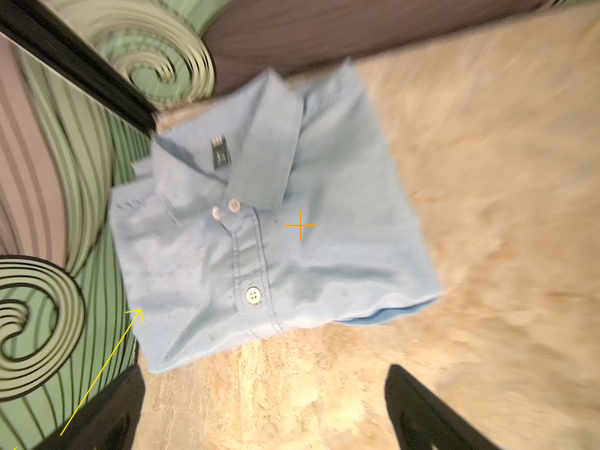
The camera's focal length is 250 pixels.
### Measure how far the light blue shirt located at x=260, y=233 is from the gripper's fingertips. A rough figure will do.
130 mm

